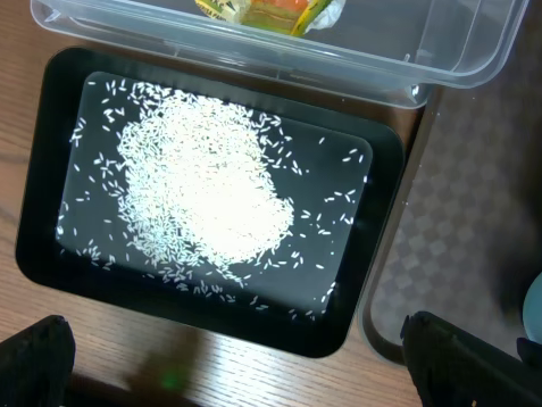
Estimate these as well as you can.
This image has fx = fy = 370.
**Question:** Depth estimate for the black tray seen at [308, 337], please. Use mm.
**Answer:** around 313 mm

**Question:** What is the up/down distance the TCP must travel in the tool frame to align with the black tray seen at [308, 337] in mm?
**Answer:** 168 mm down

**Question:** From the jaws, how far left or right is the black tray seen at [308, 337] in mm?
**Answer:** 63 mm to the right

